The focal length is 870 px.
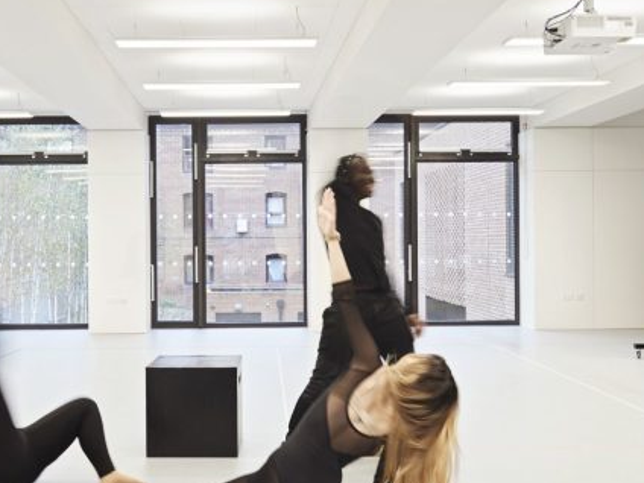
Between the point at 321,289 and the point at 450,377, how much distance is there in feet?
33.8

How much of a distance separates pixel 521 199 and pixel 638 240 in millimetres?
1772

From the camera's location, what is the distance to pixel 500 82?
10.1m

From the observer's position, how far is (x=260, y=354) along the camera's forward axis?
984cm

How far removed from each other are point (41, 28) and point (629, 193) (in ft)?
30.7

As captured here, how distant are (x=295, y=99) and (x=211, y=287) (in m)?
3.30

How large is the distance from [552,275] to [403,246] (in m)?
2.24

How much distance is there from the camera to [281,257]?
13.6 metres

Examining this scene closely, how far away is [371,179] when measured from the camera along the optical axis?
4091 mm

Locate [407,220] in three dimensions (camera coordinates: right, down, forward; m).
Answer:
(1.32, -0.31, 13.66)

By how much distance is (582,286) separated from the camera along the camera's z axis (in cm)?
1316

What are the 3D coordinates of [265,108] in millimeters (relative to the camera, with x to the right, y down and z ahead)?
(-805, -1853, 12269)

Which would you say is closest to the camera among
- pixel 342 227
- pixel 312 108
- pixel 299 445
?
pixel 299 445

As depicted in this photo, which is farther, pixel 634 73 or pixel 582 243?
pixel 582 243

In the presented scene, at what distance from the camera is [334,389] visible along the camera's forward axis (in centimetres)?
281

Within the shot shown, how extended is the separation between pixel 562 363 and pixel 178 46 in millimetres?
4904

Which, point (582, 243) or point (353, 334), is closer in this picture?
point (353, 334)

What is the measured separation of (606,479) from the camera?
4.49m

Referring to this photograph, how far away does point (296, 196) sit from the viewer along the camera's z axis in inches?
535

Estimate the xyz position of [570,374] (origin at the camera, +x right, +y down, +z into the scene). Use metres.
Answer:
(2.29, 1.24, 8.23)

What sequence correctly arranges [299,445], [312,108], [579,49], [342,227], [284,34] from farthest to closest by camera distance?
[312,108] → [284,34] → [579,49] → [342,227] → [299,445]

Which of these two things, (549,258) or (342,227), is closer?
(342,227)

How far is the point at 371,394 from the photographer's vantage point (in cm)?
269
